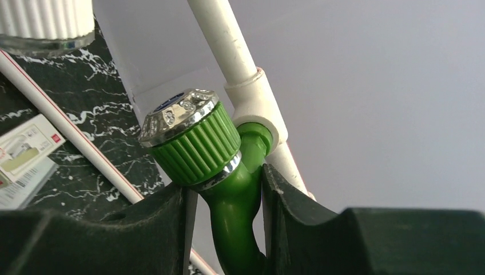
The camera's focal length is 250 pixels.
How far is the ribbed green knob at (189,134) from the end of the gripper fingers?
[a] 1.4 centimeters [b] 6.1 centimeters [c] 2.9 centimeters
b
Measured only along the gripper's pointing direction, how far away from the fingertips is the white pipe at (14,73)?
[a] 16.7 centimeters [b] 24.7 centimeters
b
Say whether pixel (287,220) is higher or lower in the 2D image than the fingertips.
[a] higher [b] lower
b
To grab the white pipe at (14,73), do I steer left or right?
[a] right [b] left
b
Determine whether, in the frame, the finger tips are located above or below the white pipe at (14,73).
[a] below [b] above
a
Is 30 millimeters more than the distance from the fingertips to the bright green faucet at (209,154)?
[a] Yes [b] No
b
